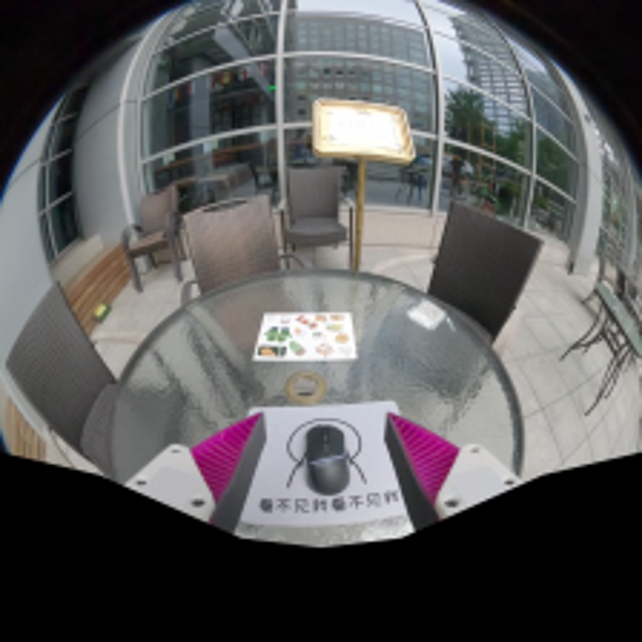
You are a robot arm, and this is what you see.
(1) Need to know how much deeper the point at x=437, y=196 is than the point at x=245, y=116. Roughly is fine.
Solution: Roughly 0.5 m
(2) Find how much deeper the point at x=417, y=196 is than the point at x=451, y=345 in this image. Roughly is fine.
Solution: Roughly 2.2 m
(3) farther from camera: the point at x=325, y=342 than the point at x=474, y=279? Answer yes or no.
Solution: No
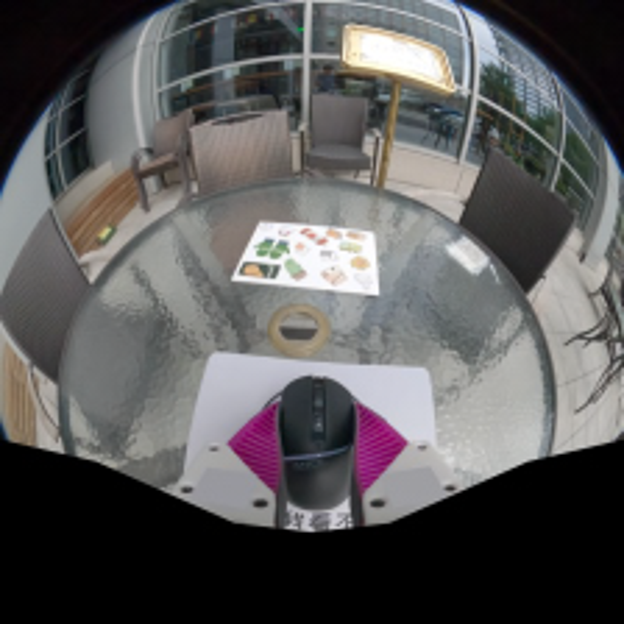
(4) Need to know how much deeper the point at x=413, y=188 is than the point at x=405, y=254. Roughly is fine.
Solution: Roughly 2.0 m
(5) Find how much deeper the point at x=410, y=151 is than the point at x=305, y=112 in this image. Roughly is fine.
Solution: Roughly 0.3 m
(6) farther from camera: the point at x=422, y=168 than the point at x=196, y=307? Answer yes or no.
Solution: Yes
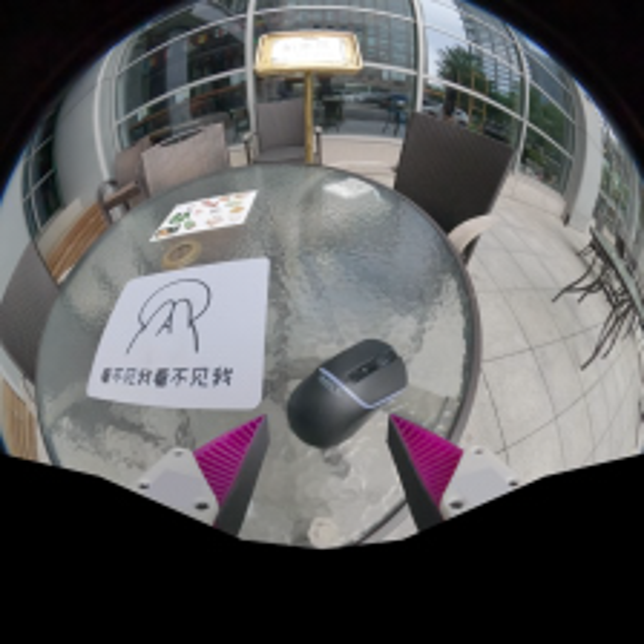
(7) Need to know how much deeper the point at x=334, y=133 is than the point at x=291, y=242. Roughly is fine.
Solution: Roughly 2.0 m
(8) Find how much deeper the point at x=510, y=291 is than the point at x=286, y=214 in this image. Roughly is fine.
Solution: Roughly 1.0 m
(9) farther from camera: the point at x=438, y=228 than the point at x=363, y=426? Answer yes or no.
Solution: Yes
